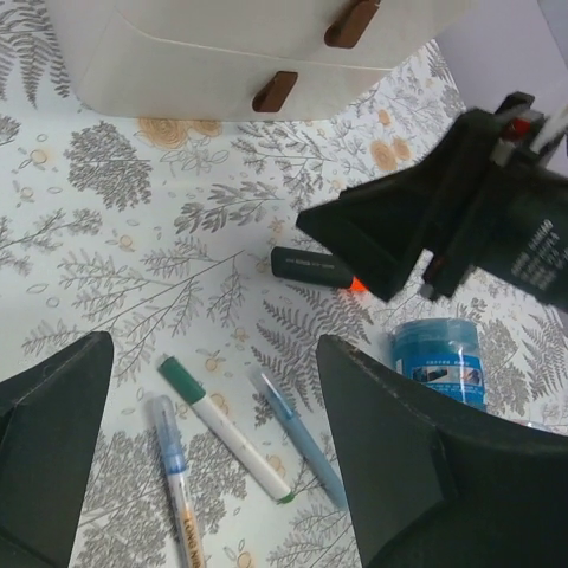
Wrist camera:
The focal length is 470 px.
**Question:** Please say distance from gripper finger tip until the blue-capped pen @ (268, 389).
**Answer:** About 18.5 cm

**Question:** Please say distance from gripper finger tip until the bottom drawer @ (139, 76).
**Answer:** About 20.5 cm

